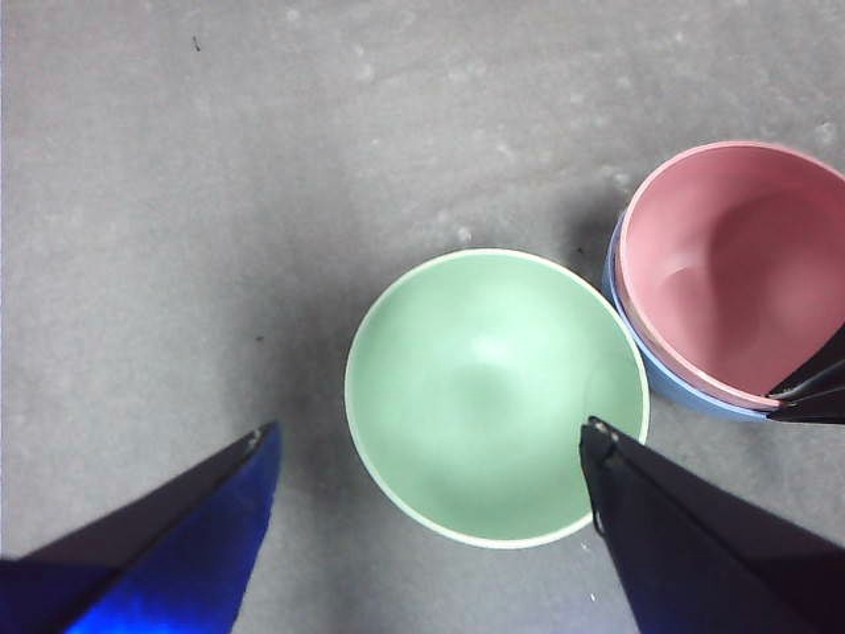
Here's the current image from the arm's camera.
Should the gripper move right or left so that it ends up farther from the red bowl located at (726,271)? left
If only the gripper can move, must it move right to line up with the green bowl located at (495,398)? yes
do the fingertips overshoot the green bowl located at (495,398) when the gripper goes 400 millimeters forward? yes
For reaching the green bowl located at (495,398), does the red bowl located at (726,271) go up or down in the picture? down
